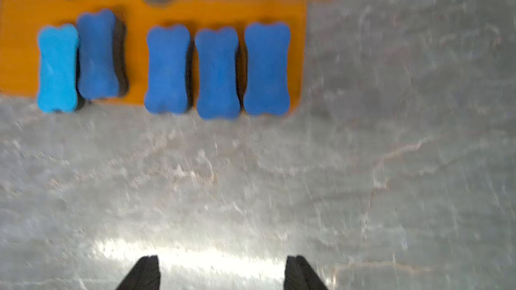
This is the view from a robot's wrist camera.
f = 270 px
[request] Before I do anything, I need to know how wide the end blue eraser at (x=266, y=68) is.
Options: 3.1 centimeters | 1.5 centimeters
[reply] 3.1 centimeters
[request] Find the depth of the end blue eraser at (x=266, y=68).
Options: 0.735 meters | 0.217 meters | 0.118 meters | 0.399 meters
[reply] 0.217 meters
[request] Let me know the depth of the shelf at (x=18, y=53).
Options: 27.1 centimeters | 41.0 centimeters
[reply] 27.1 centimeters
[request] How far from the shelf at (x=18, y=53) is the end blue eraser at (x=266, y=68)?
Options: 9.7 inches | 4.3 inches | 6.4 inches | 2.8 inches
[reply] 9.7 inches
